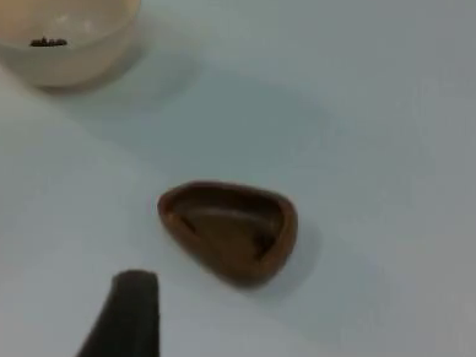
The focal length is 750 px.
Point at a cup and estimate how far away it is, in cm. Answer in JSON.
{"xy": [228, 230], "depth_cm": 51.1}
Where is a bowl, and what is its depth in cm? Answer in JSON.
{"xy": [55, 16], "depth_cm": 68.4}
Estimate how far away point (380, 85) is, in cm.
62.7
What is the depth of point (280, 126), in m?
0.59
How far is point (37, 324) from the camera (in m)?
0.47
